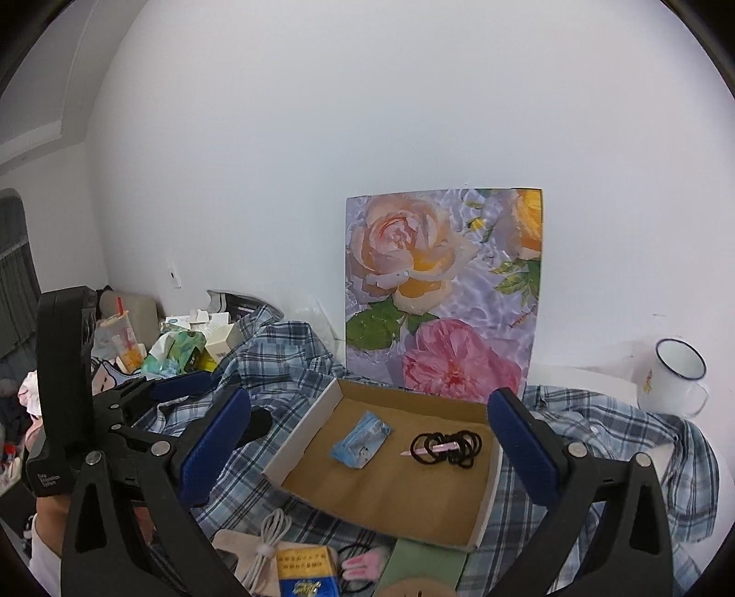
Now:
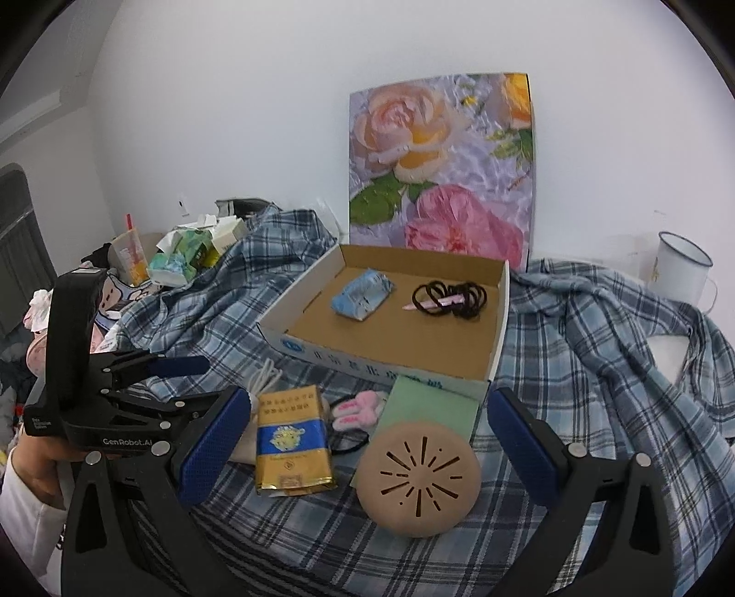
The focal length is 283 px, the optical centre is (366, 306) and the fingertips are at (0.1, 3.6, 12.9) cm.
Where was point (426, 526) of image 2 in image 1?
out of view
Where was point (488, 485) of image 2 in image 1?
out of view
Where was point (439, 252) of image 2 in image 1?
[437, 391]
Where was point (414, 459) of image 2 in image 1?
out of view
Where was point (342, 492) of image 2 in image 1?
out of view
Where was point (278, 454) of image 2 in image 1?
out of view
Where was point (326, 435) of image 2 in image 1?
[339, 587]
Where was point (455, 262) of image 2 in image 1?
[452, 406]
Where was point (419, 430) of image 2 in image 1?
[415, 586]
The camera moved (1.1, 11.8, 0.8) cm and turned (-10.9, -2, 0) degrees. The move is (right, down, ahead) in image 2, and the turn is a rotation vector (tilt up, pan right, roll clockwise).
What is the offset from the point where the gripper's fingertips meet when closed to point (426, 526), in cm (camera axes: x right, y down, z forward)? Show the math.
Match in image 1: out of view, so can't triangulate
Estimated depth ≈ 12.8 cm
Right of the camera ≈ 3.6 cm
Down from the camera ≈ 13.1 cm
From the fingertips = (right, down, depth) - fingertips = (3.6, 13.1, 12.8) - (0.1, 3.6, 12.9) = (3.5, 9.5, -0.1) cm
Between the fingers? no
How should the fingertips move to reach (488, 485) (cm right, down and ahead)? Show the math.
Match in image 1: out of view, so can't triangulate
Estimated depth ≈ 15.3 cm
Right of the camera ≈ 8.4 cm
Down from the camera ≈ 12.3 cm
From the fingertips = (right, down, depth) - fingertips = (8.4, 12.3, 15.3) - (0.1, 3.6, 12.9) = (8.3, 8.7, 2.4) cm
Between the fingers? no
